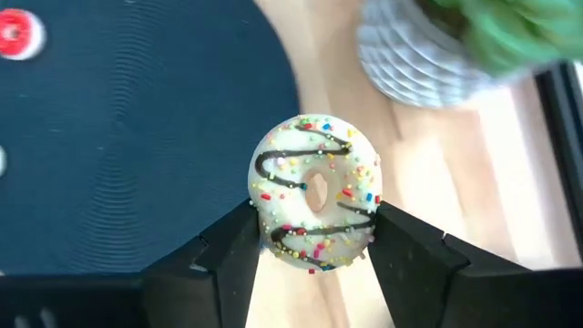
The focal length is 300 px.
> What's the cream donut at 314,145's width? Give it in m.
It's about 0.042 m across.
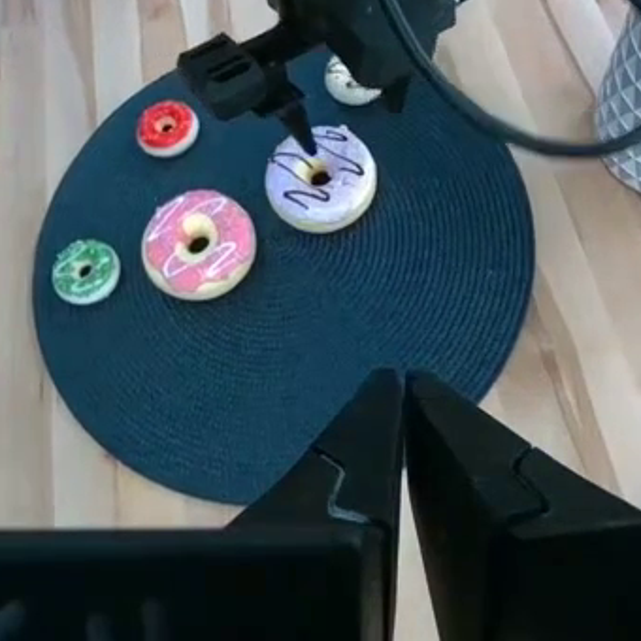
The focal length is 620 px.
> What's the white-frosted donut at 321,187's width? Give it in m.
It's about 0.080 m across.
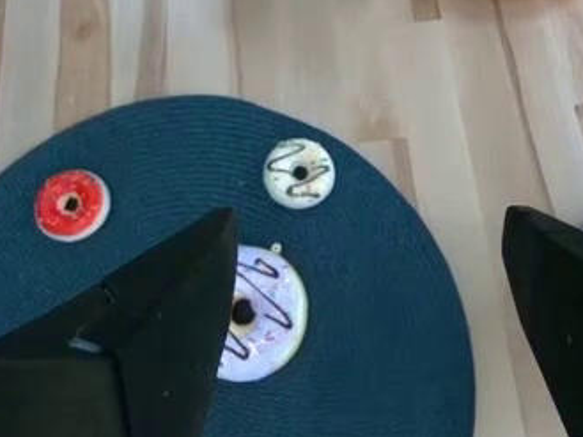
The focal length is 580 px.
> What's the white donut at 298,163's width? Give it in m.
It's about 0.048 m across.
